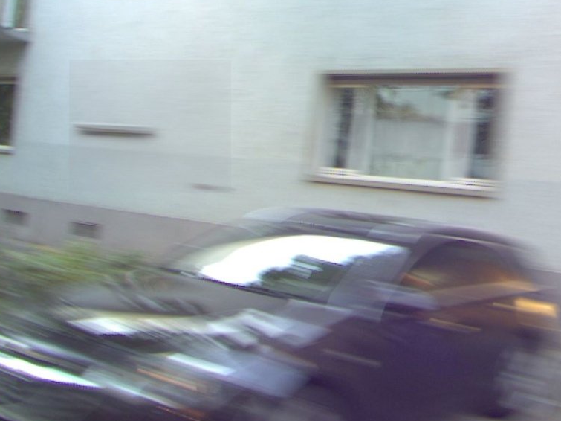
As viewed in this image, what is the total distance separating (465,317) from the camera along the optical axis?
15.4 ft

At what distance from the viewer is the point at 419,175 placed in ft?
34.0

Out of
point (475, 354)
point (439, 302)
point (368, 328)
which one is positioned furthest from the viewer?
point (475, 354)

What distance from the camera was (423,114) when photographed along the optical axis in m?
10.4

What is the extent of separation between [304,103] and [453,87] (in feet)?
7.54

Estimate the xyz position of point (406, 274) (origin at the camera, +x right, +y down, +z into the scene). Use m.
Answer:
(1.07, 0.53, 6.16)

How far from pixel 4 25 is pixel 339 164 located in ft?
24.2

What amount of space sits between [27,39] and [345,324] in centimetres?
1412

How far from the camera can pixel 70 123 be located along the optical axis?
1524cm

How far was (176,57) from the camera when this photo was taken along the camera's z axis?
13255mm

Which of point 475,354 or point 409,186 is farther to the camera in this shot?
point 409,186

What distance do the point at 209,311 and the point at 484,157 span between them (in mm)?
12149

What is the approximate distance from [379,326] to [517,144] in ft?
17.2

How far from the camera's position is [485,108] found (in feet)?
48.6

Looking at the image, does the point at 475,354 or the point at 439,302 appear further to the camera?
the point at 475,354

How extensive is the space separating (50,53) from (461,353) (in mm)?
12936

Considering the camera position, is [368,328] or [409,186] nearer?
[368,328]

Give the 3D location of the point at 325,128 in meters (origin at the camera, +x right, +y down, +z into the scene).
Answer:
(0.69, -1.16, 10.99)

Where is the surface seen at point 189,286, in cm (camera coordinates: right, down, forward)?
(-48, 41, 424)

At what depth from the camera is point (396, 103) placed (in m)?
10.7

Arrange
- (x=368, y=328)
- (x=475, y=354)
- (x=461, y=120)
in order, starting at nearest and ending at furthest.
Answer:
(x=368, y=328), (x=475, y=354), (x=461, y=120)

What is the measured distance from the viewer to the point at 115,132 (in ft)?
54.4

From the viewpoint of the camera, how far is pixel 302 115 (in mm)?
11145
